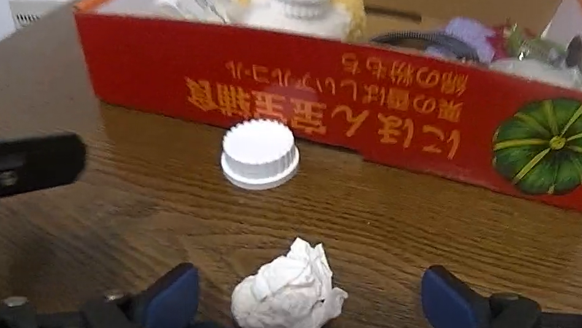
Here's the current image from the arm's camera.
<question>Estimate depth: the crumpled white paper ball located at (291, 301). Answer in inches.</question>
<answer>Approximately 6.0 inches</answer>
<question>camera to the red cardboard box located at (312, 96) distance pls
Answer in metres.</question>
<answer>Approximately 0.232 metres</answer>
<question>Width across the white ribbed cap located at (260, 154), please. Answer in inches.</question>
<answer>Approximately 1.6 inches</answer>
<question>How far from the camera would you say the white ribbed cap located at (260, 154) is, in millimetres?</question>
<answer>Approximately 230 millimetres</answer>
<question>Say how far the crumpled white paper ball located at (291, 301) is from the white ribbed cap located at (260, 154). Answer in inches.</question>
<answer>Approximately 3.7 inches</answer>
